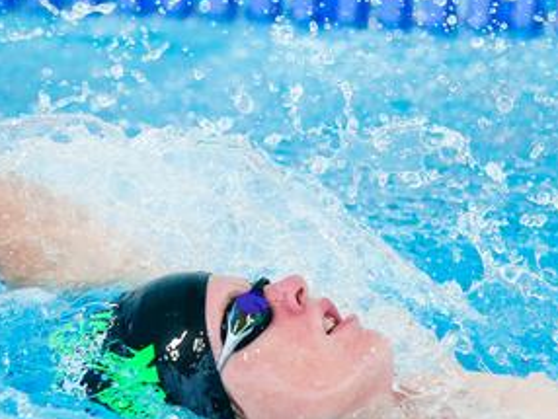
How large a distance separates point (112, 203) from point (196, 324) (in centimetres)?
138

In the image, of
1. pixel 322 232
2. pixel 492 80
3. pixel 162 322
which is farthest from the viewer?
pixel 492 80

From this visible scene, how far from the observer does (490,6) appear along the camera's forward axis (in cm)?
815

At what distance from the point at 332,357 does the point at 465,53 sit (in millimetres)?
3184

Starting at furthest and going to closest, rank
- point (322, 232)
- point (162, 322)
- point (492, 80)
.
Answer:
point (492, 80), point (322, 232), point (162, 322)

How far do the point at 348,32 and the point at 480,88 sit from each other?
1.79 ft

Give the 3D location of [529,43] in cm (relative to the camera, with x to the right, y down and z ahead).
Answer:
(55, -36, 800)

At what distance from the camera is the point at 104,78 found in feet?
26.1

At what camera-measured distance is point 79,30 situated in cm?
831

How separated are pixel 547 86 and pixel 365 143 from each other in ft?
1.60

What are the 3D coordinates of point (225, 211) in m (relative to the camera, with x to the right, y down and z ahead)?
(-0.09, 0.00, 6.29)

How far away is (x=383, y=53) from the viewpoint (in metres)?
8.03

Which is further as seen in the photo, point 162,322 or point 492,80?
point 492,80

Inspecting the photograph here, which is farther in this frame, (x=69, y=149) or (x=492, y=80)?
(x=492, y=80)

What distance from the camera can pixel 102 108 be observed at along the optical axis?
25.5 ft

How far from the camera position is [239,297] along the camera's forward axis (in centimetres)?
489

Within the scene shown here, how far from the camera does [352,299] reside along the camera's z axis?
5.95m

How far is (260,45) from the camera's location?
26.7 ft

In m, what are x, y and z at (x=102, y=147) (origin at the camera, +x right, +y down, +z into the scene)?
(-0.31, -0.11, 6.46)

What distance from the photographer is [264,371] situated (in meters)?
4.86

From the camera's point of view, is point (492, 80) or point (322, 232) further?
point (492, 80)

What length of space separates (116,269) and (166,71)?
2428mm

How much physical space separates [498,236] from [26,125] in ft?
2.97
